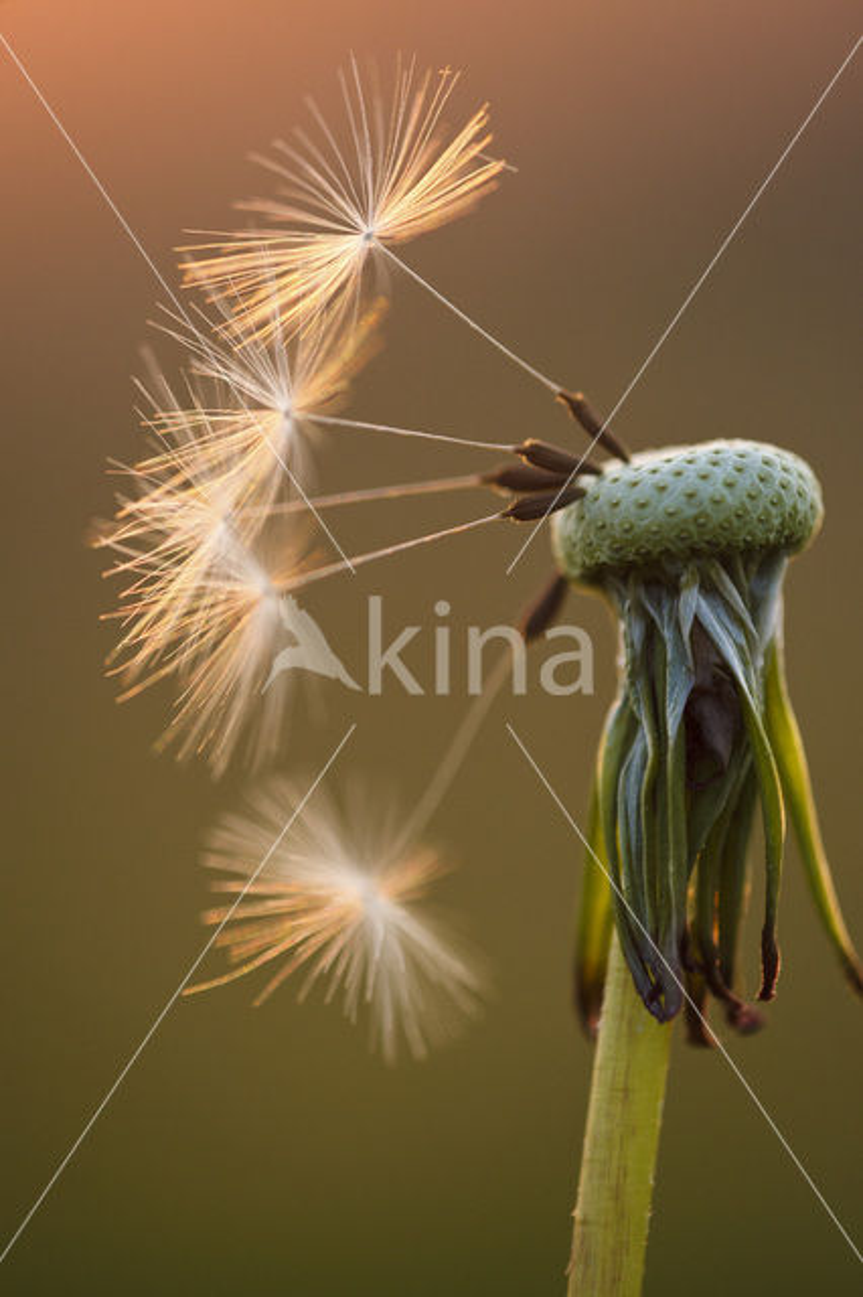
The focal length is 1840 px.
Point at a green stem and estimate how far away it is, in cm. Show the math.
Location: (620, 1141)
Opposite edges: (604, 1295), (616, 939)
Span in pixels = √((616 − 604)² + (1295 − 939)²) = 356 px
Physical span ≈ 1.1 cm
Depth = focal length × physical span / span in pixels = 1840 × 1.1 / 356 = 5.7 cm
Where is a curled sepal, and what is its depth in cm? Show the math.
Location: (766, 783)
Opposite edges: (714, 600), (774, 994)
Span in pixels = √((774 − 714)² + (994 − 600)²) = 399 px
Physical span ≈ 1.2 cm
Depth = focal length × physical span / span in pixels = 1840 × 1.2 / 399 = 5.5 cm
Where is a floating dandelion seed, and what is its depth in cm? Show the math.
Location: (205, 613)
Opposite edges: (177, 483), (225, 767)
Span in pixels = √((225 − 177)² + (767 − 483)²) = 288 px
Physical span ≈ 1.1 cm
Depth = focal length × physical span / span in pixels = 1840 × 1.1 / 288 = 7.0 cm
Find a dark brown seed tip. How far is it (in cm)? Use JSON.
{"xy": [541, 505], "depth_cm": 6.0}
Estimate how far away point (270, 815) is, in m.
0.08
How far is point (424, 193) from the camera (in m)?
0.07
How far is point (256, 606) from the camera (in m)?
0.07
